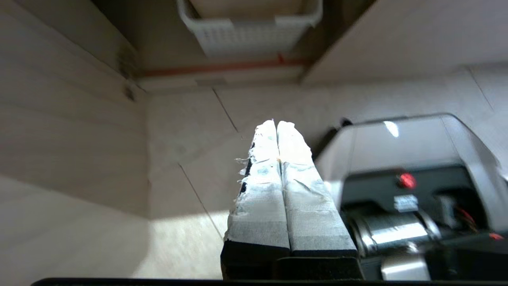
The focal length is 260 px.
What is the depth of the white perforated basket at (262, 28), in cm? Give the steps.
True size ≈ 22.8 cm
Endpoints: (188, 28), (307, 28)
Size in pixels = 307 − 188 = 119 px
Distance = focal length × true size / size in pixels = 260 × 22.8 / 119 = 49.8 cm
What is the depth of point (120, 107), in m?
0.49
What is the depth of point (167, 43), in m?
0.64
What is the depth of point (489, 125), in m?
0.77
